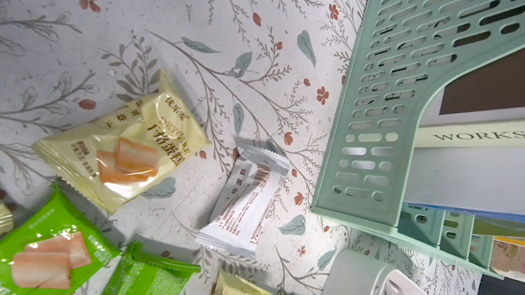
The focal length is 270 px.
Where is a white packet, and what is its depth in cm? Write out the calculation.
Position in the image: (232, 232)
Opposite edges: (224, 248), (264, 149)
Apparent span = √((264 − 224)² + (248 − 149)²) = 107 px
Physical span ≈ 7.9 cm
Depth = focal length × physical span / apparent span = 270 × 7.9 / 107 = 19.9 cm
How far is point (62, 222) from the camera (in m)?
0.14
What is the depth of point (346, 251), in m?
0.30
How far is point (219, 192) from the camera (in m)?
0.21
